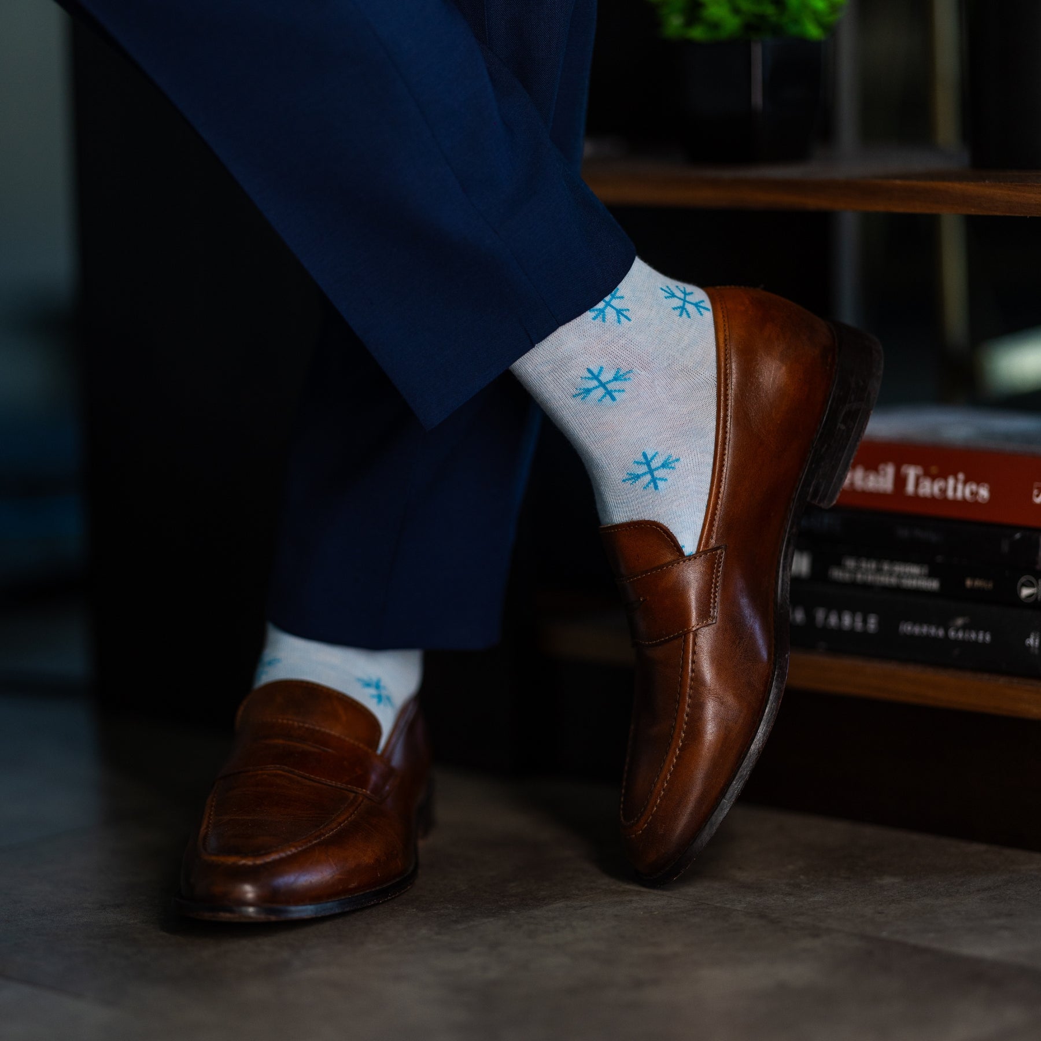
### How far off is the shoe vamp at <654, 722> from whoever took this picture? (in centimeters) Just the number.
109.7

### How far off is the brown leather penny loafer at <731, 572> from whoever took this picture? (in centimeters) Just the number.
109.7

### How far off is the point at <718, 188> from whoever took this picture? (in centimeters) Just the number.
121.2

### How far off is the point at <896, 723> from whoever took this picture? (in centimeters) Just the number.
122.2

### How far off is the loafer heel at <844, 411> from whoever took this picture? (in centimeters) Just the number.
113.0

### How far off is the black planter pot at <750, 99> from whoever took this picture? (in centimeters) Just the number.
128.2

